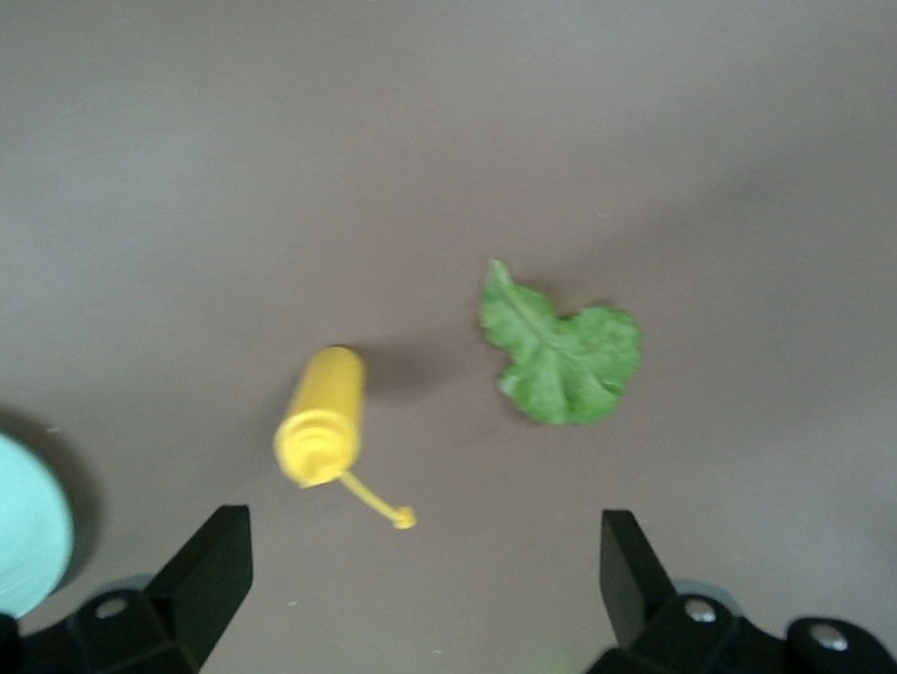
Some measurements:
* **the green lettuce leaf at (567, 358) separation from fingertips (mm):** 368
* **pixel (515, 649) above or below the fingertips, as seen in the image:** below
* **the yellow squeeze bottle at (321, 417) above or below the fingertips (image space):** above
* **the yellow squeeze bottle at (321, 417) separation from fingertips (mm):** 219
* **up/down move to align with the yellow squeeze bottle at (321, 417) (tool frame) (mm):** 32 down
